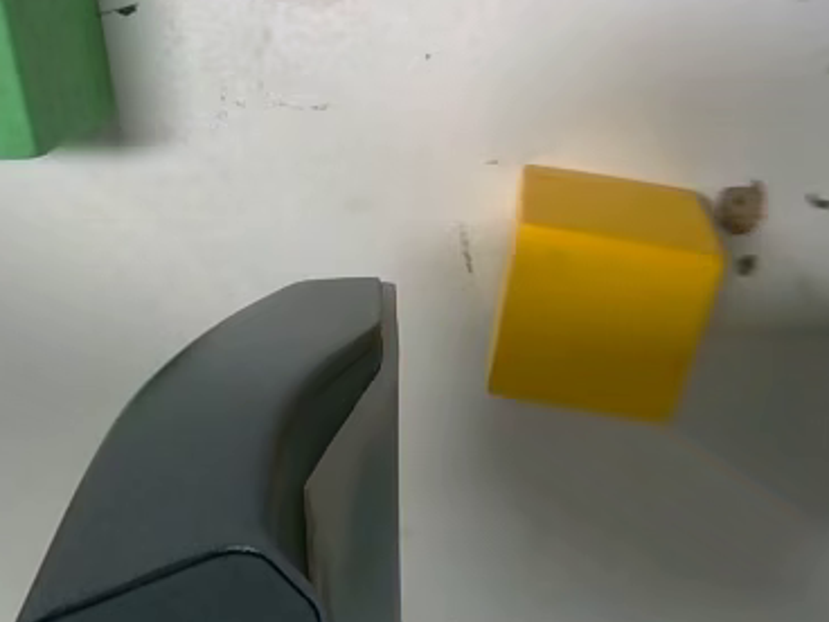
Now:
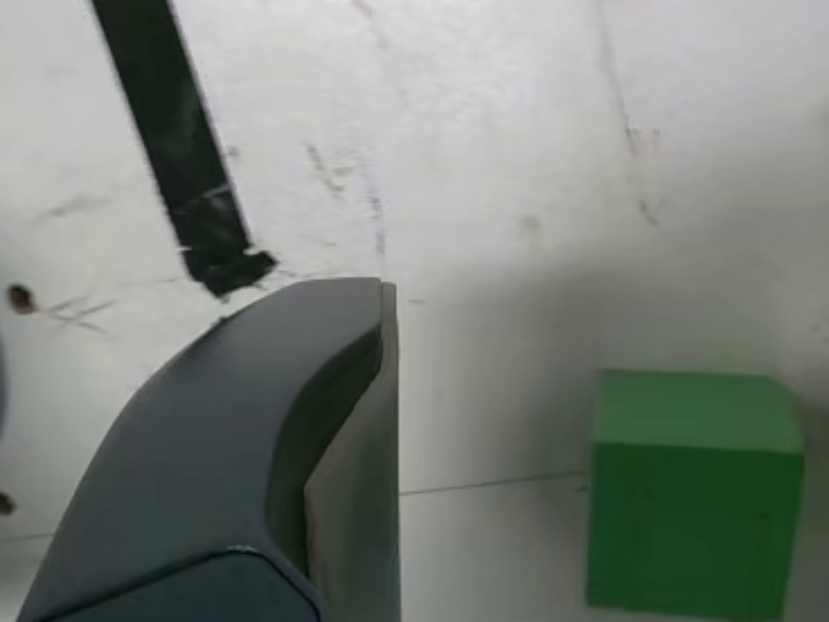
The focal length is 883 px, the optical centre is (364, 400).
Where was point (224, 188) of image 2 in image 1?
out of view
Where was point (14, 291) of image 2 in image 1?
out of view
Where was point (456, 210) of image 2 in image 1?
out of view
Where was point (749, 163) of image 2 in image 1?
out of view
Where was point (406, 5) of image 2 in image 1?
out of view
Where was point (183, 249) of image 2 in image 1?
out of view
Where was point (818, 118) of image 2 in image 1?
out of view
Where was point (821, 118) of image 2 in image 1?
out of view
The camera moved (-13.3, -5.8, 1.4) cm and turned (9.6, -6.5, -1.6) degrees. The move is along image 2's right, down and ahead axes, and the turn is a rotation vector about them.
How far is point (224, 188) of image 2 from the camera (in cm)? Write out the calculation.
In image 1: out of view, so can't triangulate
Estimated depth ≈ 21.9 cm
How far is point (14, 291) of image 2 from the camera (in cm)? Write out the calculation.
In image 1: out of view, so can't triangulate
Estimated depth ≈ 24.8 cm
